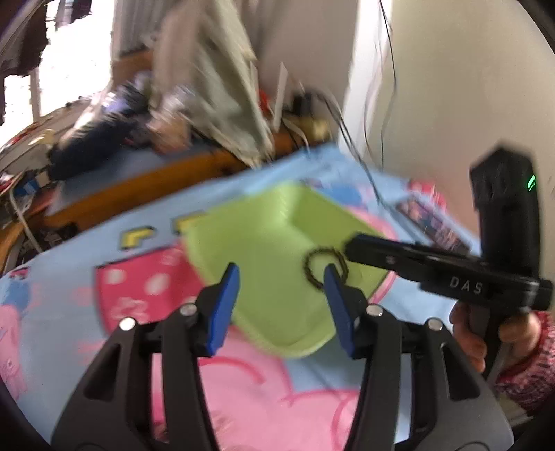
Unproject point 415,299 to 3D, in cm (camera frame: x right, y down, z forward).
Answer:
(16.0, 9.6, 20.7)

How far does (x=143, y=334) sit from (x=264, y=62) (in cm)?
79.2

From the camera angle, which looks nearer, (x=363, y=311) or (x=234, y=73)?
(x=363, y=311)

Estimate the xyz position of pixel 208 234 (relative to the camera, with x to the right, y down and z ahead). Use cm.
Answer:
(-7.7, 1.6, 21.7)

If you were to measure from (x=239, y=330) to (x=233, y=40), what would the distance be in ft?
1.390

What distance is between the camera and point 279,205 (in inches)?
10.88

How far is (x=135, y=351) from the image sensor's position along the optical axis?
0.165 feet

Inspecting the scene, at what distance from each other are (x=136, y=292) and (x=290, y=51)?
2.233 feet

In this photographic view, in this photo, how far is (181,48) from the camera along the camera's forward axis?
333 mm

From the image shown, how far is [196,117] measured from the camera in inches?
14.53

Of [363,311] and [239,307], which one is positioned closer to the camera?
[363,311]

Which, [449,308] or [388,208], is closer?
[449,308]

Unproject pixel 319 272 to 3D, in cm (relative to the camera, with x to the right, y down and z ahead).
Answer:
(4.2, 5.8, 22.7)

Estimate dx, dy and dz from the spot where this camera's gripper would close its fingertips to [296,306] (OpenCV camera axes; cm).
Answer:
(1.5, 5.1, 6.6)

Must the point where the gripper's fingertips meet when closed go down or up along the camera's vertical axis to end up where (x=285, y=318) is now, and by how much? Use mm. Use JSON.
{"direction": "down", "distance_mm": 60}

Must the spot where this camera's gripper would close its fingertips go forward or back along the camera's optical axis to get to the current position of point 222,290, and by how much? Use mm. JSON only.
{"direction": "back", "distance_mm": 39}

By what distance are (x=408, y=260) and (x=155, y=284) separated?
0.238 metres

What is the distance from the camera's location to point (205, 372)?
13.8 centimetres

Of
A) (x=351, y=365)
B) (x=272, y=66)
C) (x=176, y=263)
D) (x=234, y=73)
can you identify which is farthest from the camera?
(x=272, y=66)

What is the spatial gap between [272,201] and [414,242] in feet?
0.732

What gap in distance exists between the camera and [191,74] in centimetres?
32.3

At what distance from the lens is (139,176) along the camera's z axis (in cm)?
31.1

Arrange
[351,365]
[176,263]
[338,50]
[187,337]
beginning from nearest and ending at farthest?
[187,337] < [351,365] < [176,263] < [338,50]

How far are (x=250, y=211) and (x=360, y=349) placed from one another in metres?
0.208

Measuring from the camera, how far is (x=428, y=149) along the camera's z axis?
42.8 cm

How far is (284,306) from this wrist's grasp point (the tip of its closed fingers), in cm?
8.3

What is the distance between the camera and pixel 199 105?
13.84 inches
